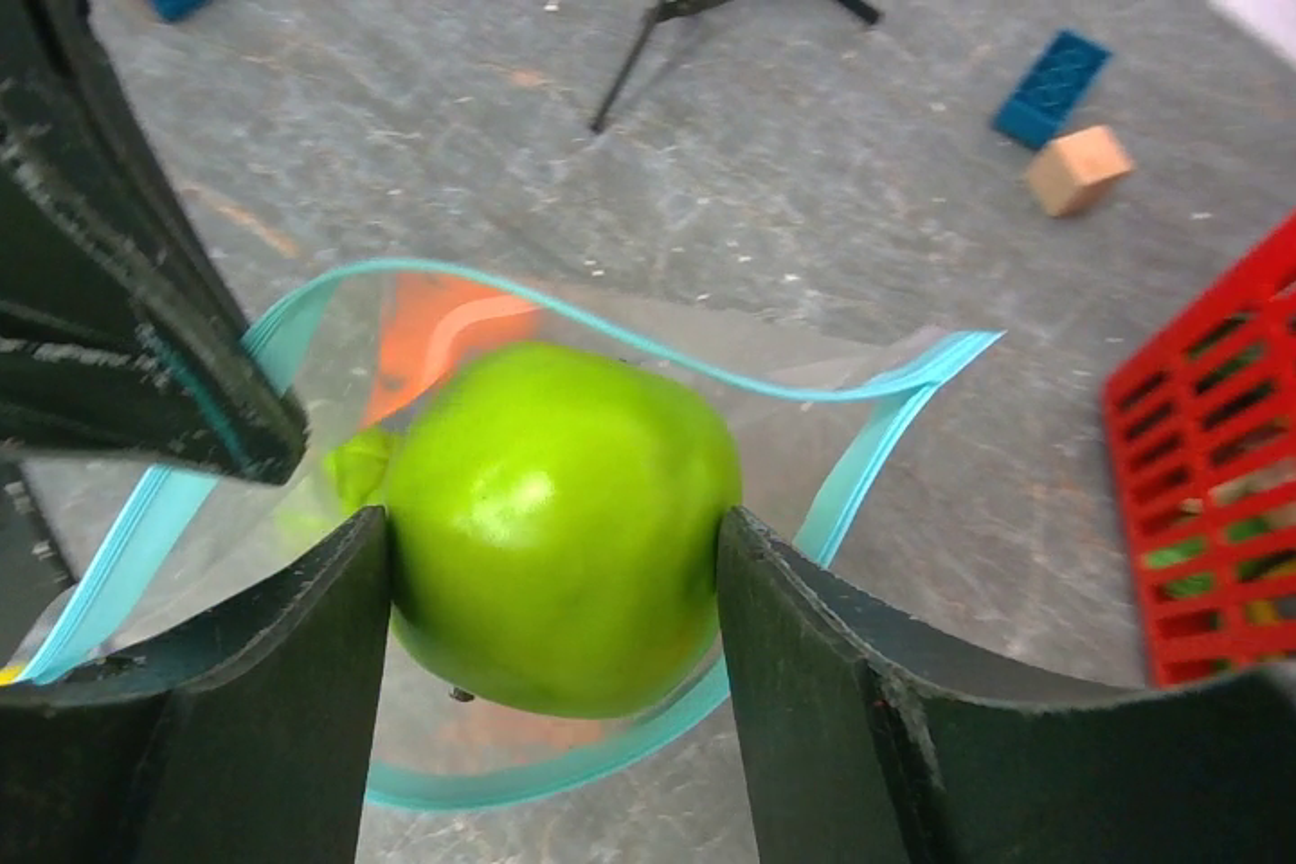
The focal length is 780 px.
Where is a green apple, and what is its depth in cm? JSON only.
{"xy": [566, 481], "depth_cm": 13.2}
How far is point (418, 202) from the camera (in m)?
0.424
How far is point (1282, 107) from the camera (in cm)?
43.9
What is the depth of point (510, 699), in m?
0.142
